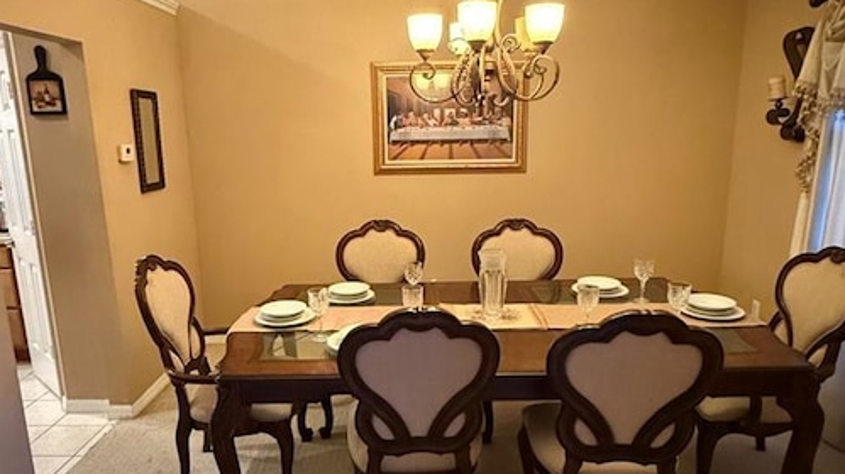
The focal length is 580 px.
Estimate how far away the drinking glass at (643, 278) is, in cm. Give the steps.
Edge pixels: (643, 259), (643, 303)
Real size ≈ 19.6 cm
Size in the image = 303 - 259 = 44 px
Distance = focal length · real size / size in the image = 580 · 19.6 / 44 = 258.4 cm
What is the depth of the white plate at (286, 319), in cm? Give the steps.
Edge pixels: (254, 316), (315, 316)
Real size ≈ 26.2 cm
Size in the image = 315 - 254 = 61 px
Distance = focal length · real size / size in the image = 580 · 26.2 / 61 = 249.1 cm
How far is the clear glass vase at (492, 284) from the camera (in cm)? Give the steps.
Edge pixels: (492, 249), (492, 318)
Real size ≈ 29.6 cm
Size in the image = 318 - 249 = 69 px
Distance = focal length · real size / size in the image = 580 · 29.6 / 69 = 248.8 cm
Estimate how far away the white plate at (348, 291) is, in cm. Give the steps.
Edge pixels: (327, 293), (373, 293)
Real size ≈ 22.0 cm
Size in the image = 373 - 327 = 46 px
Distance = focal length · real size / size in the image = 580 · 22.0 / 46 = 277.4 cm
